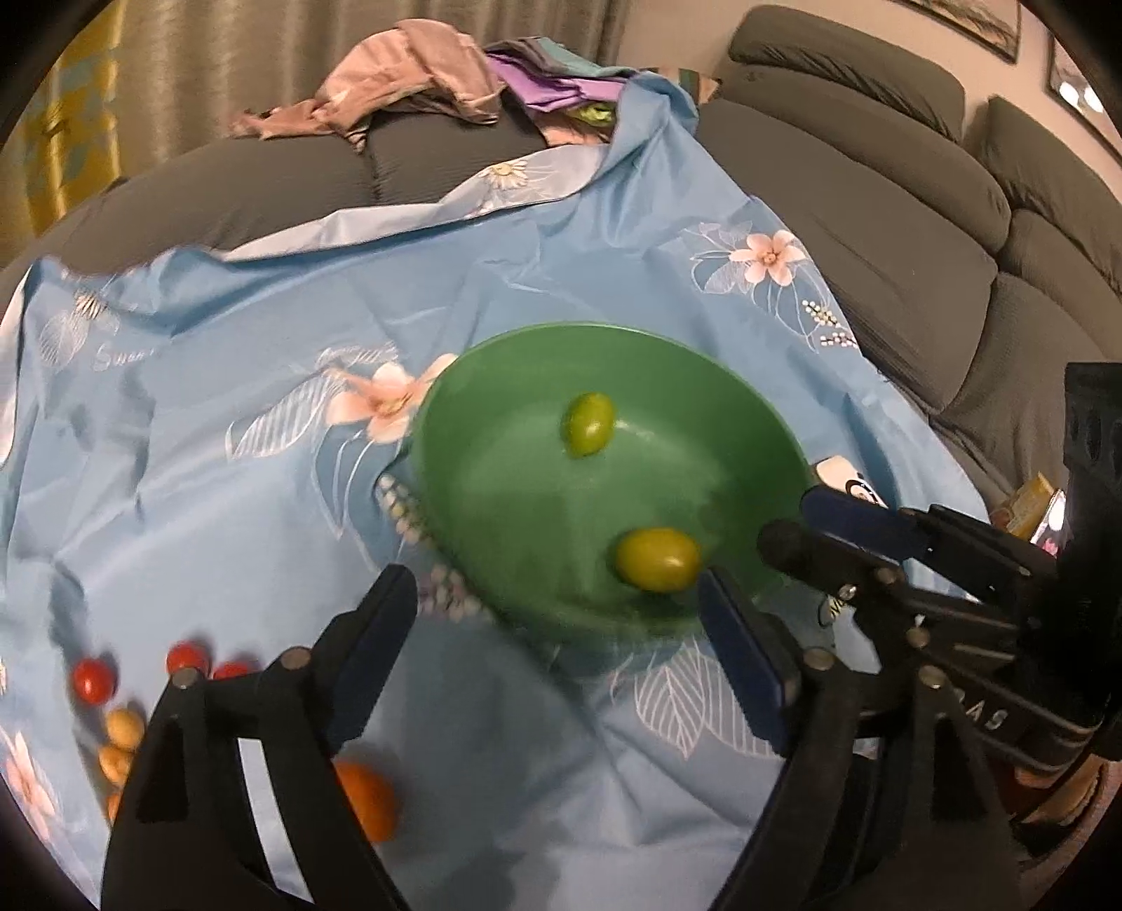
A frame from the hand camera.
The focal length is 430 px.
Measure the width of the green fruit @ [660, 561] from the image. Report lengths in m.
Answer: 0.047 m
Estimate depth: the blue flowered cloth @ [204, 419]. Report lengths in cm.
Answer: 25.2 cm
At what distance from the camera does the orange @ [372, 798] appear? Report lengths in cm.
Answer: 12.2 cm
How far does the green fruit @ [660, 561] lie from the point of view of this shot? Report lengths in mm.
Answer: 216 mm
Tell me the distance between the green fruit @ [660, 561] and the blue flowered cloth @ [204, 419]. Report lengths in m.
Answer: 0.348 m
